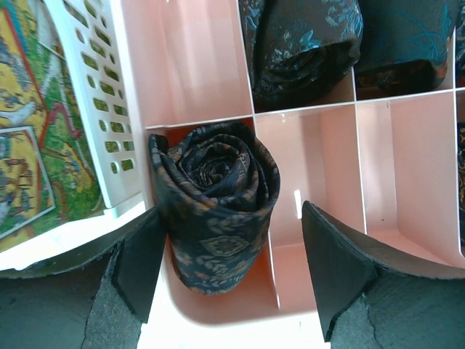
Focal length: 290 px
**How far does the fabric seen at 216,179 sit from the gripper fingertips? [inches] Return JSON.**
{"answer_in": 1.1}

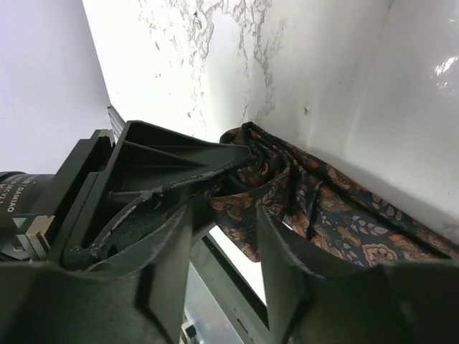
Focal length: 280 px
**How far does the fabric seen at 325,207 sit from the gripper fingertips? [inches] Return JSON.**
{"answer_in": 2.2}

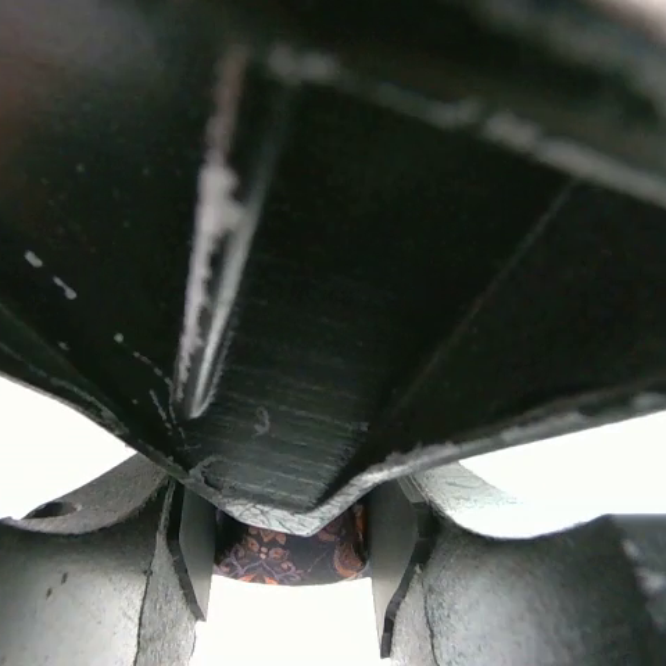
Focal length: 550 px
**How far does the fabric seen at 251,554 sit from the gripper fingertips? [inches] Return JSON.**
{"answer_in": 1.7}

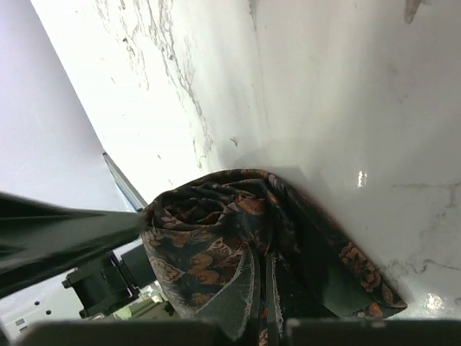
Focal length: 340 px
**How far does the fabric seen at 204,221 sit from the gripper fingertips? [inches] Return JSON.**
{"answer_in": 1.2}

